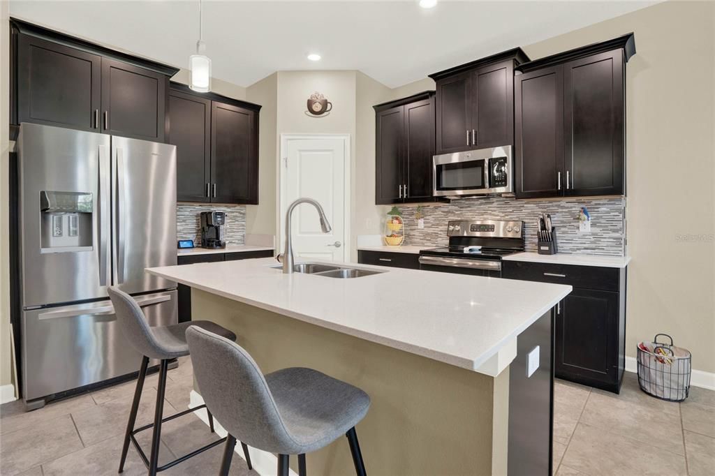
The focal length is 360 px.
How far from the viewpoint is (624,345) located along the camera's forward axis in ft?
9.46

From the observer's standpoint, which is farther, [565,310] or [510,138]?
[510,138]

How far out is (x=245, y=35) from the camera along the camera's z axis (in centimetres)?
324

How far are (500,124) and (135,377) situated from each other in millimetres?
3673

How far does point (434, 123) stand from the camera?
375cm

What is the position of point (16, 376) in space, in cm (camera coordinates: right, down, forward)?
(-230, 93, 246)

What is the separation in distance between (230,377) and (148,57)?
13.1ft

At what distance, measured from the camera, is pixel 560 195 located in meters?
2.91

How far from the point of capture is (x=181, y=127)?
3.64m

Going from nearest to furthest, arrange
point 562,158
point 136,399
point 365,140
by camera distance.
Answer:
point 136,399
point 562,158
point 365,140

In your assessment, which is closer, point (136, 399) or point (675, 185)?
point (136, 399)

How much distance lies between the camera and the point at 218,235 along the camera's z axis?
3836 millimetres

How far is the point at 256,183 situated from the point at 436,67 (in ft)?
7.87

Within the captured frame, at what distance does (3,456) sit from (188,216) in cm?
251

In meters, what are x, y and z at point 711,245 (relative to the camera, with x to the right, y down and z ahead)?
(2.49, 0.05, 2.57)

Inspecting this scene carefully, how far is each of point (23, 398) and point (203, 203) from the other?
2118 mm

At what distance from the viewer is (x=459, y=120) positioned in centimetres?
349

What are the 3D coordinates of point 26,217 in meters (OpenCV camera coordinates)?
(-2.11, -0.13, 2.32)

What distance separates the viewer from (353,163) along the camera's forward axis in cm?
401

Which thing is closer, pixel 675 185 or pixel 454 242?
pixel 675 185

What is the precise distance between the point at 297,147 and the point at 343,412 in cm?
339

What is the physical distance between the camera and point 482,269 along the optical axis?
307cm

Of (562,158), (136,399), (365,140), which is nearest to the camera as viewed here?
(136,399)
